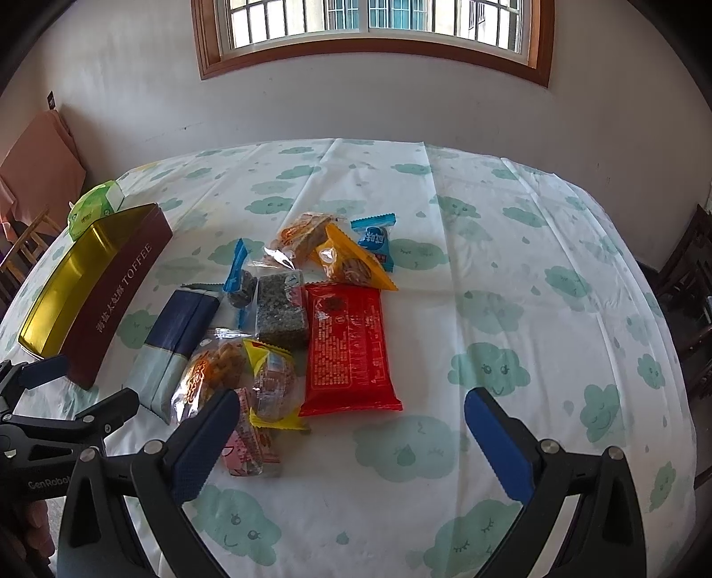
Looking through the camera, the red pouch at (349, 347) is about 18.1 cm away.
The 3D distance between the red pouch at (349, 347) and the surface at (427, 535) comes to 13.3 cm.
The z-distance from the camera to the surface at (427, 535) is 11.4 cm.
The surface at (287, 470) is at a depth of 14.3 cm.
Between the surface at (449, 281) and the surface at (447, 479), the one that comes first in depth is the surface at (447, 479).
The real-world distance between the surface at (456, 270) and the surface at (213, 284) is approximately 22.1 cm.
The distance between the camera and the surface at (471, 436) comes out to 15.1 cm.
